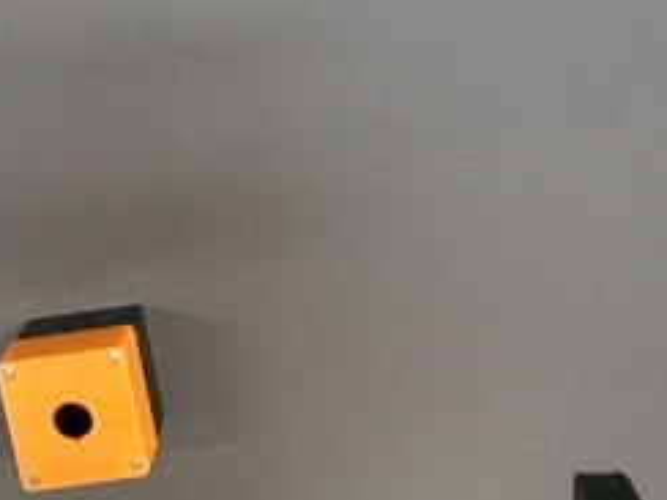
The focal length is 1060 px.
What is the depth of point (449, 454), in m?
0.657
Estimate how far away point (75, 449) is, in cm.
58.7
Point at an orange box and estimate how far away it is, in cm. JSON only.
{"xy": [80, 392], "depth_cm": 57.9}
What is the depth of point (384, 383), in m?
0.647
